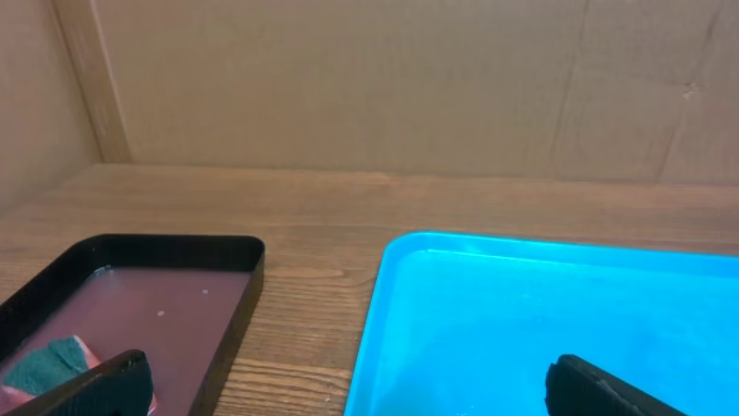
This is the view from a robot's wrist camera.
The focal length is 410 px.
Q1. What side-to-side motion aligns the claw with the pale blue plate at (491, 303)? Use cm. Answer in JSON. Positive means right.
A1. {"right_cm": 12.2}

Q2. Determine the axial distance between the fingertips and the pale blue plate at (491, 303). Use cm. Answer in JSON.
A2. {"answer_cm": 22.0}

